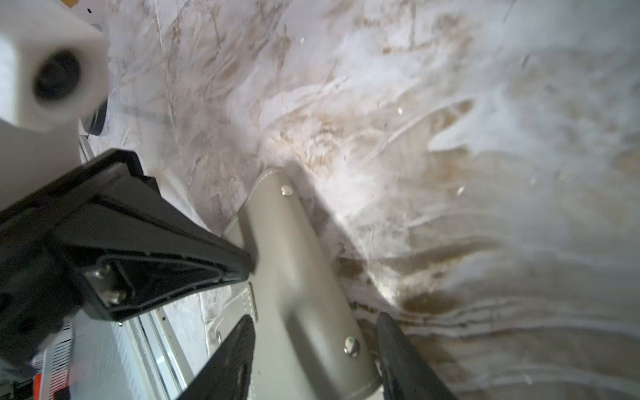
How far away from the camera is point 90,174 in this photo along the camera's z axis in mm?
125

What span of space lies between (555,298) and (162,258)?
6.07 inches

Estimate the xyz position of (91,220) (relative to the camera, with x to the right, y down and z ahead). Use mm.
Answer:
(-99, 9, 99)

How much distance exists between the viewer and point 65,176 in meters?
0.116

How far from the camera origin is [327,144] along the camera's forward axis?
0.121 m

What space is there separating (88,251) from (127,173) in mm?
60

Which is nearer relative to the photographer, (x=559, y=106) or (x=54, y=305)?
(x=559, y=106)

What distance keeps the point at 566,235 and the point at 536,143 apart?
29 millimetres

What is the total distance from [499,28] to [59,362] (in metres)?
0.874

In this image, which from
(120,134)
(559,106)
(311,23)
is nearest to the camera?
(559,106)

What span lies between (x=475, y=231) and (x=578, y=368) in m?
0.045

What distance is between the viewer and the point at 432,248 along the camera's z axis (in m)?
0.091

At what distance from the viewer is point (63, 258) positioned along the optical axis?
0.307 ft

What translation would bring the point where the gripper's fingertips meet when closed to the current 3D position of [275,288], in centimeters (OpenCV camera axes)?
(-2.0, -0.6, 2.3)

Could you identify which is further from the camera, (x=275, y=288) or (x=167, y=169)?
(x=167, y=169)

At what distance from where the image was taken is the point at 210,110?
190mm

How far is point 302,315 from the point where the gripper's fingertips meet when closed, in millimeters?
11

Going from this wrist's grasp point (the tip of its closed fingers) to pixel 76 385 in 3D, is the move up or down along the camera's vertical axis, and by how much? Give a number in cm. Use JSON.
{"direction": "down", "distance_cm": 31.6}

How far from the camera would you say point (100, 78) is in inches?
3.38

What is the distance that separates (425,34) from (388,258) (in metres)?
0.091

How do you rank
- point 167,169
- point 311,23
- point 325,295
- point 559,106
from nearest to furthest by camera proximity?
point 559,106 → point 325,295 → point 311,23 → point 167,169

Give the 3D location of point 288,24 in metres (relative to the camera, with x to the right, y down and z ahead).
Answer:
(-0.017, -0.101, 0.139)

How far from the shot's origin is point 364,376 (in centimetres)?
9.1

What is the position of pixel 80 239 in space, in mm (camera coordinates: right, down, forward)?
(-97, 16, 93)

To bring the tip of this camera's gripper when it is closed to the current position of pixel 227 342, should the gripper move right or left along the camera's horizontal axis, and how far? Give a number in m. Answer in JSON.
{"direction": "left", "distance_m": 0.029}

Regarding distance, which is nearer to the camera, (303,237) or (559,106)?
(559,106)

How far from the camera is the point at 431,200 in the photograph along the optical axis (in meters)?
0.091
